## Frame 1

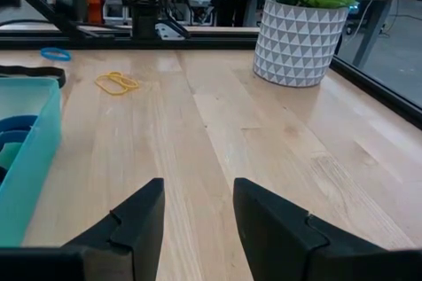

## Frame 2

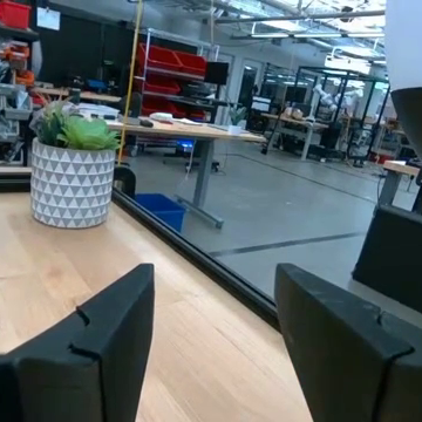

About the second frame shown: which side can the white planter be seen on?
left

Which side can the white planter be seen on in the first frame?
right

